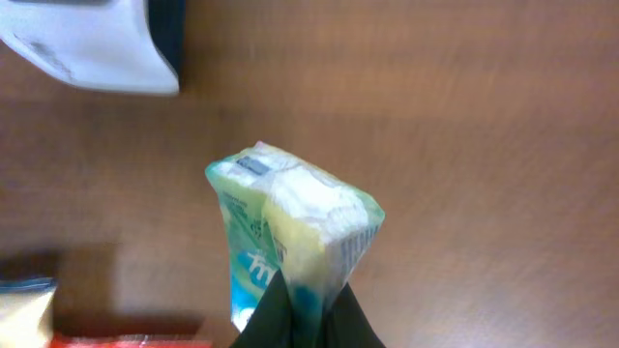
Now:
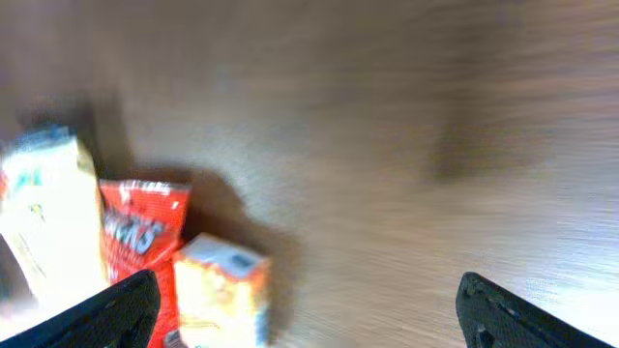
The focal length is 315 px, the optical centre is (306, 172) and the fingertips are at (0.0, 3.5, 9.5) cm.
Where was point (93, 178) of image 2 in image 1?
[49, 336]
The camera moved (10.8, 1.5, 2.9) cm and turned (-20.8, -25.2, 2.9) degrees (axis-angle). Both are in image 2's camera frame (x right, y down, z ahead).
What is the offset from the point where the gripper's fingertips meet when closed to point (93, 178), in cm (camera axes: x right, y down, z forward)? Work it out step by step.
Match in image 1: (49, 336)
Lens distortion: small
Corrected for the turn = (49, 336) rotated by (20.8, 25.2, -2.9) degrees = (245, 197)
Shift in x = 245 - 93 = 152 px
Pixels from centre = 245 - 306 = -61 px
Depth = (focal length * move right - pixels from centre * move ahead) / shift = (315 * 10.8 - (-61) * 2.9) / 152 = (3402 - (-176.9)) / 152 = 3578.9 / 152 = 23.5 cm
Right of the camera: about -16.1 cm
Down from the camera: about 0.4 cm
Offset = (right, down, depth) - fingertips = (-16.1, 0.4, 23.5) - (0.0, 3.5, 9.5) = (-16.1, -3.1, 14.0) cm
Would the fingertips close on that exact spot? no
